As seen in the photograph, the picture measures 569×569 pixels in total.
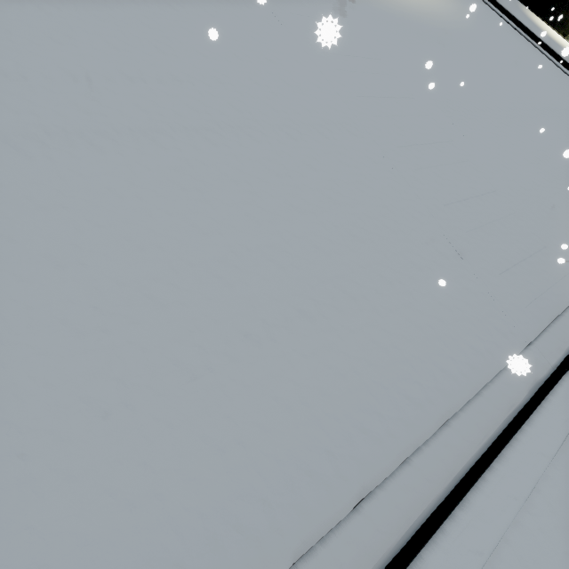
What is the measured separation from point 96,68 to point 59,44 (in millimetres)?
535

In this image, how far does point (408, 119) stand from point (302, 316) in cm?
531

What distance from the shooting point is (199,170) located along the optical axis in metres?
3.41

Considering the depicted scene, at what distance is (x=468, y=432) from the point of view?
288 centimetres

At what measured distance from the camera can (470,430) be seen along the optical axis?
2904 millimetres

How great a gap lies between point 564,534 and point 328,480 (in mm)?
2202

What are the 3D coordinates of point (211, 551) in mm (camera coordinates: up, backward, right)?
(-1803, -1920, -495)

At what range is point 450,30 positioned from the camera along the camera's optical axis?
33.8ft

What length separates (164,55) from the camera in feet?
13.8

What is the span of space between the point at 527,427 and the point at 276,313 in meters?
2.82

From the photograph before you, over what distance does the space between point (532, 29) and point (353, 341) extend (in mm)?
21891

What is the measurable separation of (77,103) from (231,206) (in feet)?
6.94

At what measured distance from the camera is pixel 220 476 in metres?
2.11

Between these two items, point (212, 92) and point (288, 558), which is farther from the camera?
point (212, 92)

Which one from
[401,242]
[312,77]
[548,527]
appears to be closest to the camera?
[548,527]

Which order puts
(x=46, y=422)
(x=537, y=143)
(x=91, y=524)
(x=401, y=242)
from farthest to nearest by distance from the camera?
(x=537, y=143) → (x=401, y=242) → (x=46, y=422) → (x=91, y=524)

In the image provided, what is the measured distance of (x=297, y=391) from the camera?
2.58 metres

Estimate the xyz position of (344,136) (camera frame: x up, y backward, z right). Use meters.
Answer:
(2.49, -4.78, 1.01)

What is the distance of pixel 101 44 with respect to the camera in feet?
12.6

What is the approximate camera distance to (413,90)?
6676 mm

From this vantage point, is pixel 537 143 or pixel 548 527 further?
pixel 537 143

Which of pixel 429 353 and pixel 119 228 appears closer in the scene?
pixel 119 228

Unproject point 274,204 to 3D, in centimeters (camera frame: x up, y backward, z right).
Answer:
(100, -355, -13)
